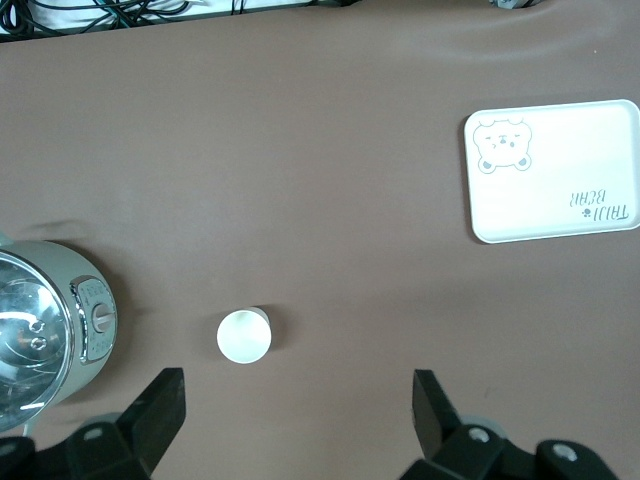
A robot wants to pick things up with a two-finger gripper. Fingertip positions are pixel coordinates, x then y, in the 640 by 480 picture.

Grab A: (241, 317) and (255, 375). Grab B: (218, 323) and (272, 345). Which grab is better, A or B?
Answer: B

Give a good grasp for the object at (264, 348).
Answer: [[221, 316], [273, 346]]

